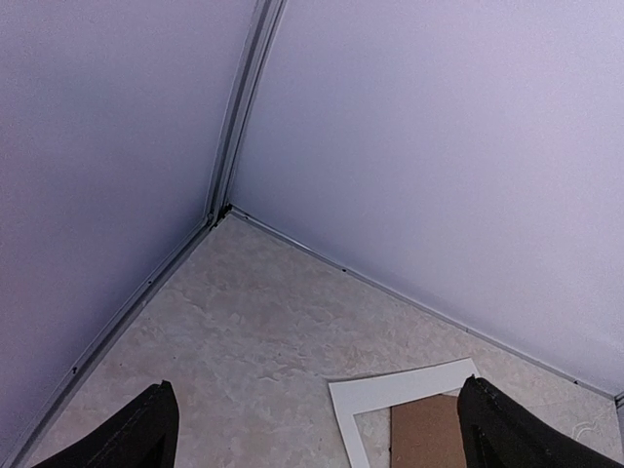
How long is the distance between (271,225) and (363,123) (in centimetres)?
27.1

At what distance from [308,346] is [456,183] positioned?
0.33 m

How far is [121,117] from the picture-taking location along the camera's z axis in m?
0.29

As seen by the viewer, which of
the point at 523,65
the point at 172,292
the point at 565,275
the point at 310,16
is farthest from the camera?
the point at 565,275

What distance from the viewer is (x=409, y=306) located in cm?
61.5

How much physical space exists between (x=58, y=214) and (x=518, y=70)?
0.56 metres

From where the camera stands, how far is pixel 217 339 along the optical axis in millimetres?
445

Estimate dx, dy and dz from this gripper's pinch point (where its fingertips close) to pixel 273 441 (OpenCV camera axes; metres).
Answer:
(-0.049, 0.201, 0.273)

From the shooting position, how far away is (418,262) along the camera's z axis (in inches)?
23.55

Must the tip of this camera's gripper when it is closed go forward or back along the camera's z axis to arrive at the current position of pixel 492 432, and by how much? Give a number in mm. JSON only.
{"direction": "back", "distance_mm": 23}

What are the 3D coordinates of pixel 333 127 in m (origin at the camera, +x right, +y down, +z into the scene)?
(0.032, -0.164, 0.509)

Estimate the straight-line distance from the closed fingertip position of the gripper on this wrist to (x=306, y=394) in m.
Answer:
0.37

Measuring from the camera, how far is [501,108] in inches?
16.20

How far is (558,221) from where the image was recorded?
468 mm

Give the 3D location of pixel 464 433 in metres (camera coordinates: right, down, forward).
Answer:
(0.047, 0.061, 0.087)

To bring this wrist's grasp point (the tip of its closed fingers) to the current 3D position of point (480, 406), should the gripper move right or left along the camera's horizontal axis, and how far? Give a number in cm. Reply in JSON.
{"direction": "right", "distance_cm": 4.5}

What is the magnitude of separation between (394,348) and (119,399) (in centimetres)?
41.6

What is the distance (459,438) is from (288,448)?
0.28 m

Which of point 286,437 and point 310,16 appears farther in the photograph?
point 310,16

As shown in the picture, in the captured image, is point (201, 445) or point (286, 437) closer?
point (201, 445)

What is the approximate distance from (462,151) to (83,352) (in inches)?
24.21

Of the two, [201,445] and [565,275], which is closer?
[201,445]

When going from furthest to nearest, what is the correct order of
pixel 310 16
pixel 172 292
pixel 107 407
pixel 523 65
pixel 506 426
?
1. pixel 172 292
2. pixel 310 16
3. pixel 523 65
4. pixel 107 407
5. pixel 506 426

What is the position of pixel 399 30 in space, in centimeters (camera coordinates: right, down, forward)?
(11.6, -27.4, 39.8)

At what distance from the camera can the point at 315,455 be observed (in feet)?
1.21

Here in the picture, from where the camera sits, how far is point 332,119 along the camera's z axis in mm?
501

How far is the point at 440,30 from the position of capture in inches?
14.98
